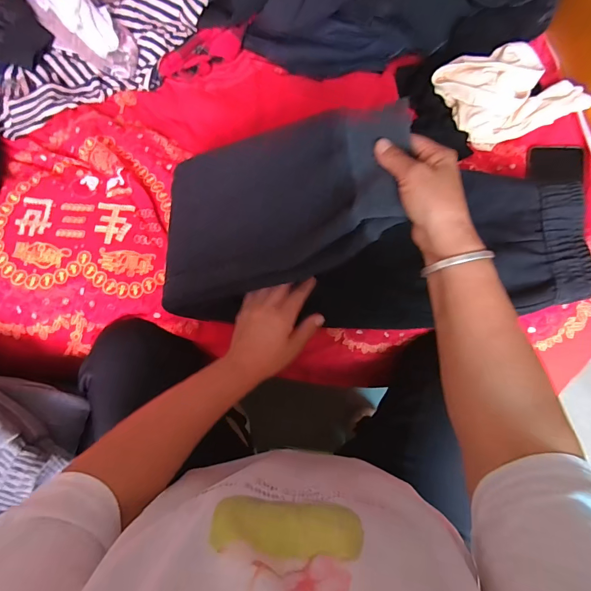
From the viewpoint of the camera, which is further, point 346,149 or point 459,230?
point 346,149

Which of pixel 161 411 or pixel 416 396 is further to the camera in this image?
pixel 416 396

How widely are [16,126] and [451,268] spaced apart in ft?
2.460

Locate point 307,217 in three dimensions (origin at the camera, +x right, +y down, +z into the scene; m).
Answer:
(0.013, -0.082, 0.391)

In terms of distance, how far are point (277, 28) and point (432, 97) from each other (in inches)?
11.38

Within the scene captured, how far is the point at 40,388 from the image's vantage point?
1.647ft

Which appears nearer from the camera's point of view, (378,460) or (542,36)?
(378,460)

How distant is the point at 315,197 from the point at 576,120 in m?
0.476

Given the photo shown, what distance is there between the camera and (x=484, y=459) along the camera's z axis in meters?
0.303

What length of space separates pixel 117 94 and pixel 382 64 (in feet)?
1.602

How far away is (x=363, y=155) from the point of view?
0.376 meters

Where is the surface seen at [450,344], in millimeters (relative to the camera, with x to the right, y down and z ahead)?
(142, 45, 335)

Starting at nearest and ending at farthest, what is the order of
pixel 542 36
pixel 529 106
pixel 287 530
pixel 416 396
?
pixel 287 530 < pixel 416 396 < pixel 529 106 < pixel 542 36

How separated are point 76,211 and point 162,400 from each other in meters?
0.364

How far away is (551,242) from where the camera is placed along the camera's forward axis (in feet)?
1.561

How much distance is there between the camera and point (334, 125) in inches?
14.99

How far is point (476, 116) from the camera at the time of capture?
0.585 metres

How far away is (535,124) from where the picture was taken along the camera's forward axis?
22.64 inches

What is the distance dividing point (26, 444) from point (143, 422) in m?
0.183

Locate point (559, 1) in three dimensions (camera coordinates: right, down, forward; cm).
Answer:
(45.9, -51.0, 64.5)

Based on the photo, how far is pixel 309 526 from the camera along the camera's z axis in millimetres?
268

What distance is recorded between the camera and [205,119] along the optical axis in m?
0.662

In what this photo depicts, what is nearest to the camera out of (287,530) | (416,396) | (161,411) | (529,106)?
(287,530)
